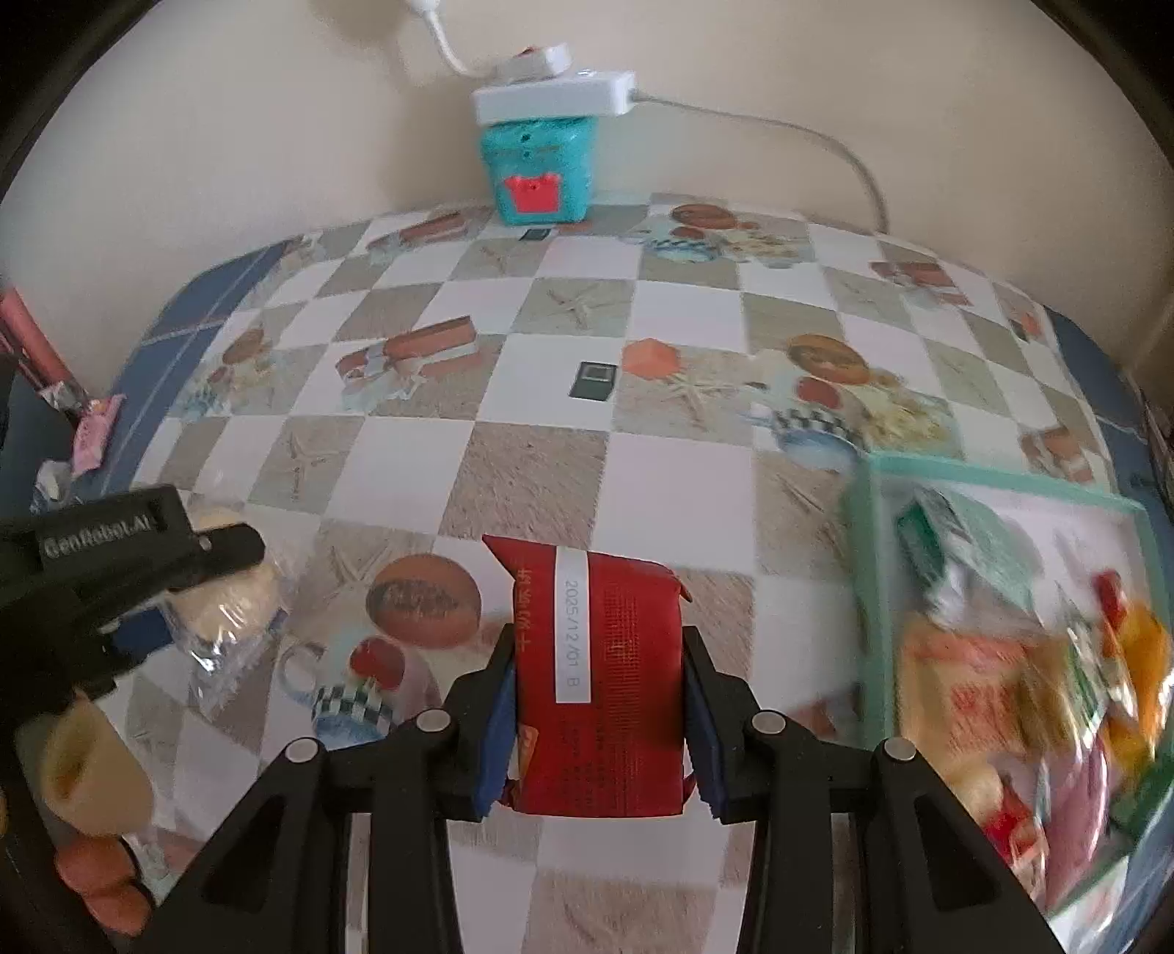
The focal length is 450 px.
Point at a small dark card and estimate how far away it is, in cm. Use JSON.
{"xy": [596, 379], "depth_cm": 22.0}
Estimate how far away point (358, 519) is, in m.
0.193
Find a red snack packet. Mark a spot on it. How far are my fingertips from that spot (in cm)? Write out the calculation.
Where the fingertips would meet: at (598, 641), depth ≈ 12.9 cm
Red snack packet: at (596, 621), depth ≈ 10.3 cm
Ahead = object depth - fingertip depth = 10.3 - 12.9 = -2.6 cm
Right of the fingertips ≈ -0.1 cm
Down from the fingertips ≈ -1.2 cm
Total distance = √(ahead² + right² + down²) = √((-2.6)² + (-0.1)² + (-1.2)²) = 2.9 cm
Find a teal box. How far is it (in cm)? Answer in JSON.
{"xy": [536, 160], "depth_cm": 24.6}
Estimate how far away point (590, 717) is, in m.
0.097
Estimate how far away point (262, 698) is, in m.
0.154
